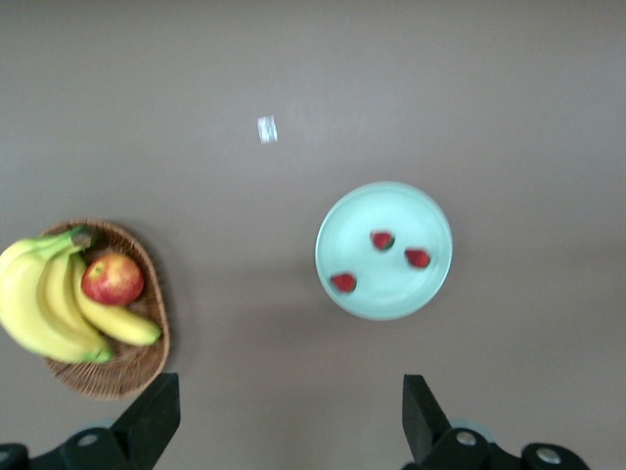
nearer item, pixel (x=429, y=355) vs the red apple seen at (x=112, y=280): The red apple seen at (x=112, y=280)
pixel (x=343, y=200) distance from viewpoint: 21.1 in
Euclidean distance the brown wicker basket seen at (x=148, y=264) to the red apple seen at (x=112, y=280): 2.0 in
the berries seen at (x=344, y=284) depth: 21.7 in
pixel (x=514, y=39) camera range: 20.7 in
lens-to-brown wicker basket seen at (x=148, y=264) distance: 21.6 in
